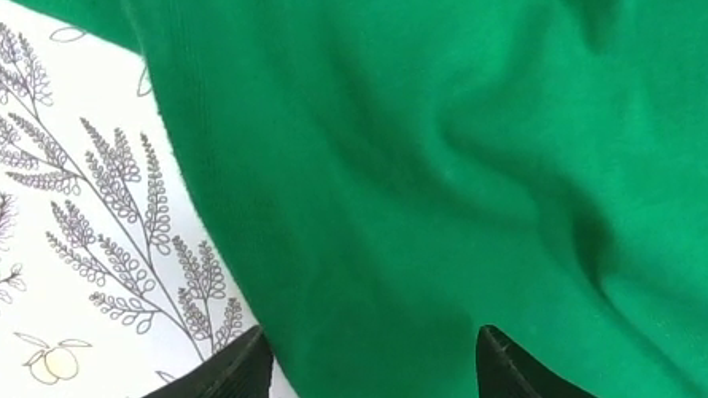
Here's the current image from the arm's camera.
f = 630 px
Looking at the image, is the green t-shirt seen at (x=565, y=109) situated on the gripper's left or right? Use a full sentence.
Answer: The lateral correction needed for the green t-shirt seen at (x=565, y=109) is to the right.
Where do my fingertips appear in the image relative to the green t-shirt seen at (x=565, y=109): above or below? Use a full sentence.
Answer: The fingertips appear below the green t-shirt seen at (x=565, y=109) in the image.
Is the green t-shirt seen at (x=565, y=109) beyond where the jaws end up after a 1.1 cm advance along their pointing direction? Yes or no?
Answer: yes
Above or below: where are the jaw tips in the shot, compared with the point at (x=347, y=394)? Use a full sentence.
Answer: In the shot, the jaw tips are above the point at (x=347, y=394).
